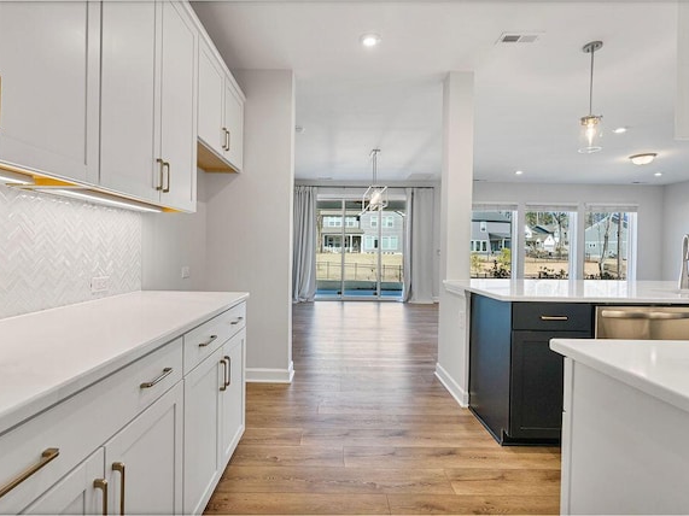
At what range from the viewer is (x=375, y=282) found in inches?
364

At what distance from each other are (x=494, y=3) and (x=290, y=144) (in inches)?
68.9

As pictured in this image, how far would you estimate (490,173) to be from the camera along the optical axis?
8.23 m

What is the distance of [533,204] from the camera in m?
9.34

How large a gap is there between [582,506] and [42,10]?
1990 millimetres

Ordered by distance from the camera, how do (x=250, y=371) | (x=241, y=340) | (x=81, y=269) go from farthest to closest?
(x=250, y=371)
(x=241, y=340)
(x=81, y=269)

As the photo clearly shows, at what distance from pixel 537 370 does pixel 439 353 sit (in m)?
1.40

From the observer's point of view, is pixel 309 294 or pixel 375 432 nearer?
pixel 375 432

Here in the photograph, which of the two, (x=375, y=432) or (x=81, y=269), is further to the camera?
(x=375, y=432)

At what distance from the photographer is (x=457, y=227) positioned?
3.50 meters

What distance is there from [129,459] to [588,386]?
122 centimetres

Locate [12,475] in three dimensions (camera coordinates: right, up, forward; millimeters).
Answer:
(-555, -364, 670)

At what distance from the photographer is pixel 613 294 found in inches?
100

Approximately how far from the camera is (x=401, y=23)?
2.70 meters

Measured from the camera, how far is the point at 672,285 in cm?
330

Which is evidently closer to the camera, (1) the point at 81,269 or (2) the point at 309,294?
(1) the point at 81,269

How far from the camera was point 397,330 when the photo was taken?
19.0 feet

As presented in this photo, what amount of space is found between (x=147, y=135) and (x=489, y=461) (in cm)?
236

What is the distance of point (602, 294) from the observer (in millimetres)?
2561

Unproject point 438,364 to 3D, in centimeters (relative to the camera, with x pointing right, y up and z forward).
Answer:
(85, -97, 375)

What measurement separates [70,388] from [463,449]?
216 cm

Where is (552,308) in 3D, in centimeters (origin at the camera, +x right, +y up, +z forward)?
(121, -29, 242)

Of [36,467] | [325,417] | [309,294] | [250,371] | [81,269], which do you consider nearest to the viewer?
[36,467]
